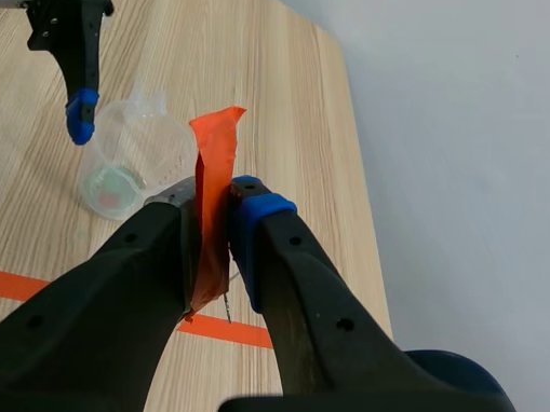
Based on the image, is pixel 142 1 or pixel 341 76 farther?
pixel 341 76

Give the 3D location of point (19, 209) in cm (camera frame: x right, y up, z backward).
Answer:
(-22.0, -0.3, -35.7)

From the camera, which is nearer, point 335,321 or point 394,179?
point 335,321

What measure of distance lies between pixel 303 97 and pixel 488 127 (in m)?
0.41

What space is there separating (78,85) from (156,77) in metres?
0.30

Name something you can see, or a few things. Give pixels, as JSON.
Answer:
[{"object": "small clear cup", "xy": [124, 169]}]

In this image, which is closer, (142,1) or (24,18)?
(24,18)

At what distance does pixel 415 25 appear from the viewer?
804 mm

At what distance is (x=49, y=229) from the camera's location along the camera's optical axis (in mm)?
366

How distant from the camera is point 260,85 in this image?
2.145 ft

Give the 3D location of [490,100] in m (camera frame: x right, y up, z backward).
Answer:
(0.420, 0.206, -0.820)

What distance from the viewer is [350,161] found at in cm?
70.8

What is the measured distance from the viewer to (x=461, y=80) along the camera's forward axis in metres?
0.82

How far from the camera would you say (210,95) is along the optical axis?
57.2cm

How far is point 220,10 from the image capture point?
68.1 centimetres

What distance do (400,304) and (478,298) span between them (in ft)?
0.69

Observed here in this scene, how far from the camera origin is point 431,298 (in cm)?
115.1

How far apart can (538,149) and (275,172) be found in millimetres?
576
